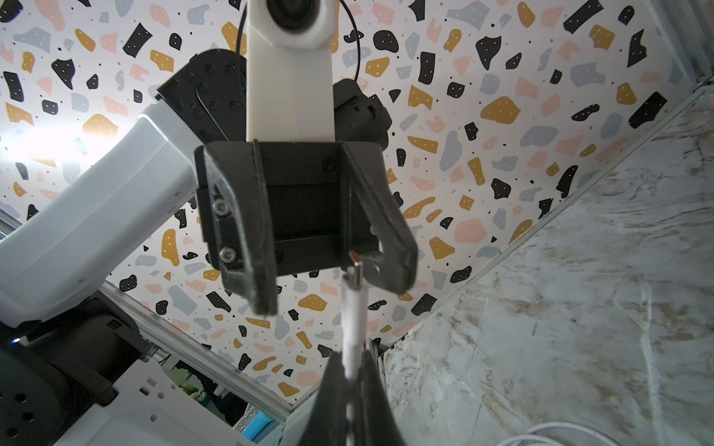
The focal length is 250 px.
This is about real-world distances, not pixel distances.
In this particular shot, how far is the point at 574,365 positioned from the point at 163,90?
0.439 meters

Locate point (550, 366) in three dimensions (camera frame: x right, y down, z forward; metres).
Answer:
(0.222, 0.152, 0.280)

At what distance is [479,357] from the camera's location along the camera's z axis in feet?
1.141

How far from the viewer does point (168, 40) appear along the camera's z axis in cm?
40.8

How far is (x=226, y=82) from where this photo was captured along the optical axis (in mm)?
174

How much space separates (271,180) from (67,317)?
0.826 ft

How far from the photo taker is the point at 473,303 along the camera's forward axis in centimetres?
41.4

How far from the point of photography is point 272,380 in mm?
619

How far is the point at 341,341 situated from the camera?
0.581 m

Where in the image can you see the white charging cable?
(354, 309)

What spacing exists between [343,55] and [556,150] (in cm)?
40.2

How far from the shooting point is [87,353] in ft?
0.702

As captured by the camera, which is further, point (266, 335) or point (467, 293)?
point (266, 335)

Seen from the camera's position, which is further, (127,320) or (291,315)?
(291,315)

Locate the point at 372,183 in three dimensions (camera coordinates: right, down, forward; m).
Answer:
(0.008, -0.013, 0.096)

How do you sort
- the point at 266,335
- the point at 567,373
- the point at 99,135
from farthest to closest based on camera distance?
the point at 266,335, the point at 99,135, the point at 567,373

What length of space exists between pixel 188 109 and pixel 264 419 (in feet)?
2.475

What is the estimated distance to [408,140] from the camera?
1.467 feet
